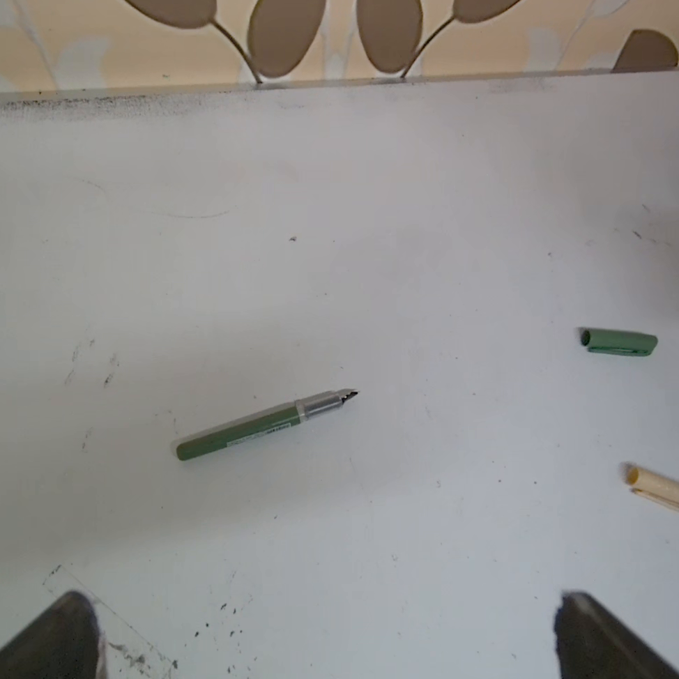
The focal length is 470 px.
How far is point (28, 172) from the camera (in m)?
0.385
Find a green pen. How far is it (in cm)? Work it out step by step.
Pixel: (240, 436)
Edge pixels: (175, 451), (357, 392)
Size in pixels = sqrt((357 - 175)^2 + (451 - 392)^2) = 191 px
Real size ≈ 12.4 cm
Distance = focal length * real size / size in pixels = 470 * 12.4 / 191 = 30.5 cm
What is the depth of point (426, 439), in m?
0.320
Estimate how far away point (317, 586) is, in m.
0.272
